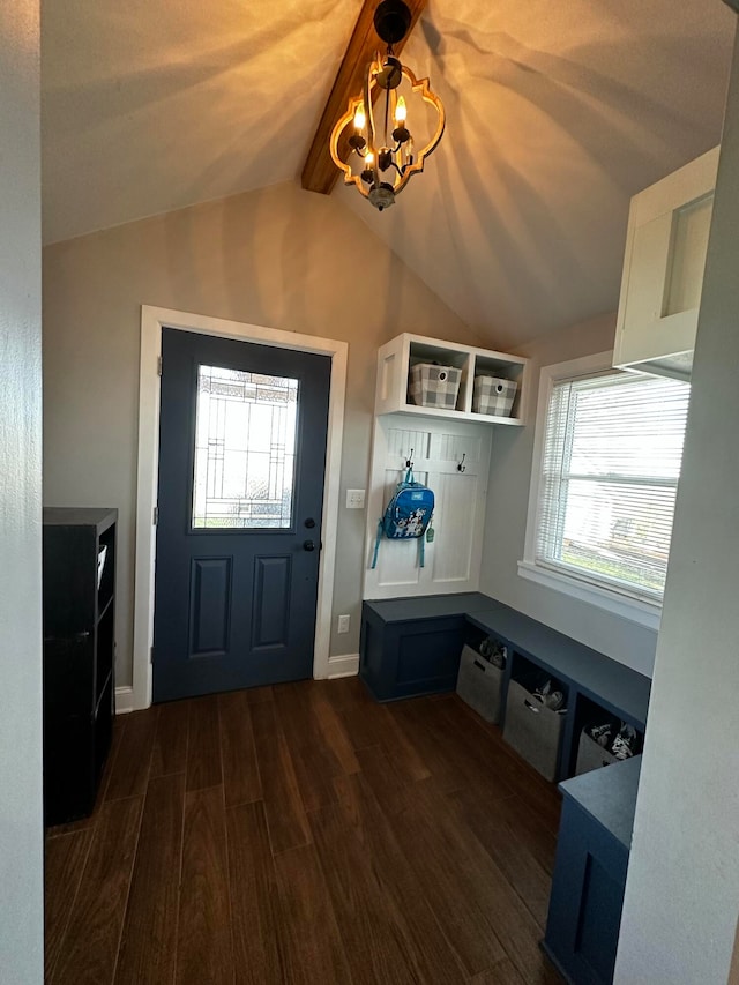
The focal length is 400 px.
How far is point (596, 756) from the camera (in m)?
1.738
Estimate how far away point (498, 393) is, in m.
2.469
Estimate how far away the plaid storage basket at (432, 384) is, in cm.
226.8
